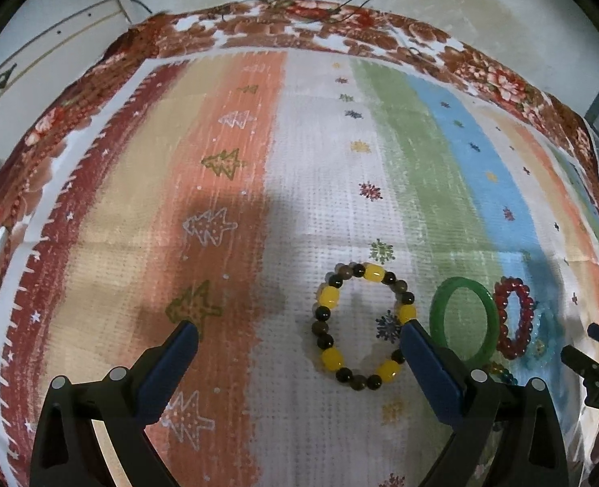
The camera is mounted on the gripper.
Query: which of pixel (503, 171) and pixel (146, 271) does the camera see from farther away
a. pixel (503, 171) b. pixel (146, 271)
Result: a
Query: Does pixel (459, 174) lie farther from the camera than pixel (281, 364)?
a. No b. Yes
Result: b
Query: Estimate the camera's range to pixel (300, 395).
a. 12.7 cm b. 8.0 cm
Result: a
Query: Find the depth of pixel (192, 255).
a. 16.7 cm b. 24.2 cm
Result: a
